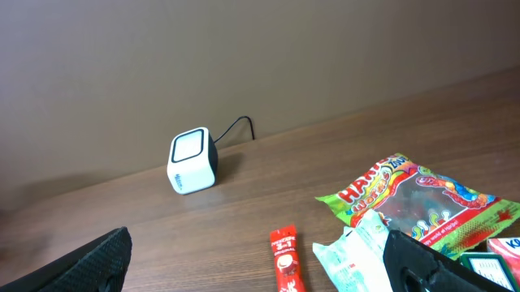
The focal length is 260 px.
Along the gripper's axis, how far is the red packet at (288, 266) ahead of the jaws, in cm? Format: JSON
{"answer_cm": 12.9}

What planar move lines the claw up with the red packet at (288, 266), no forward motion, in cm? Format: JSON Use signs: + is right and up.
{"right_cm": 3.2, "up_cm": -16.2}

